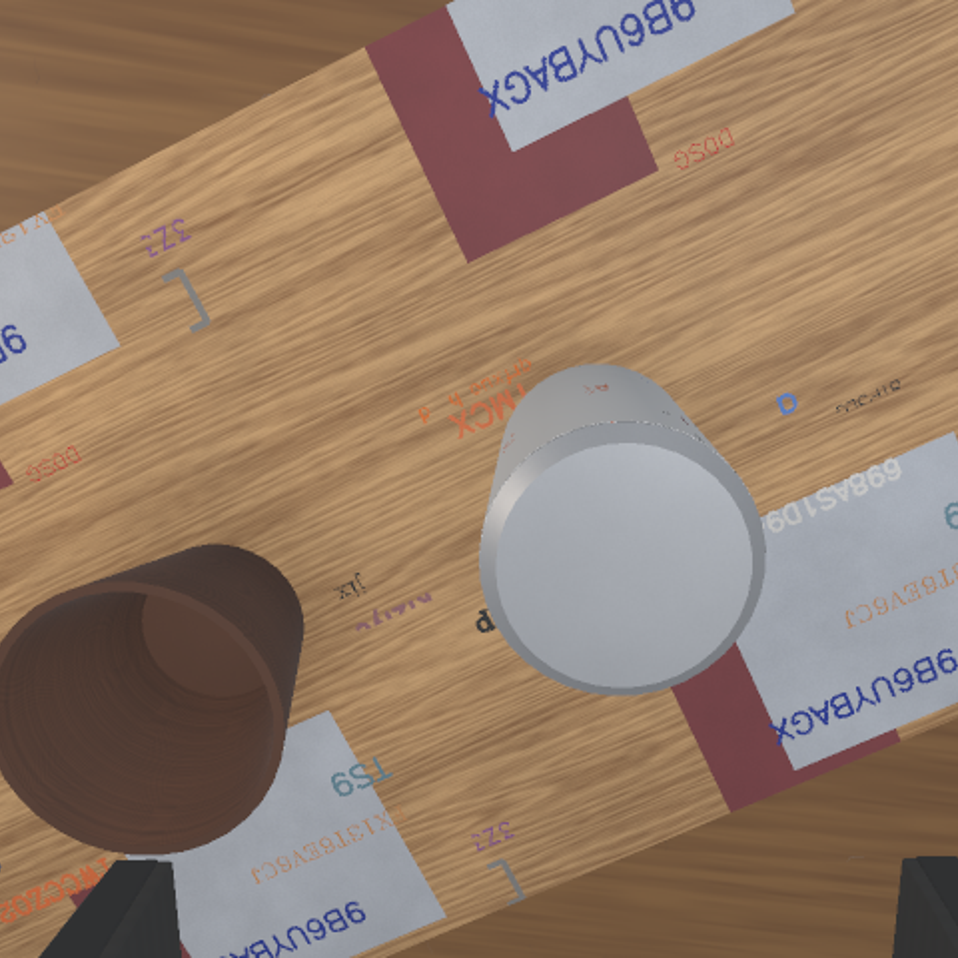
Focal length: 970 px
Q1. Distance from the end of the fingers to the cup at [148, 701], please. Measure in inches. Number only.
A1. 10.7

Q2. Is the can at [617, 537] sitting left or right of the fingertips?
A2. right

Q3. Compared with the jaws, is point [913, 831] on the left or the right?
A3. right

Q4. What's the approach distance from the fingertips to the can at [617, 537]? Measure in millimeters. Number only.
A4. 116

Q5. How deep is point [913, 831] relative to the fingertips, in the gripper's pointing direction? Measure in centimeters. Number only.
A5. 23.7

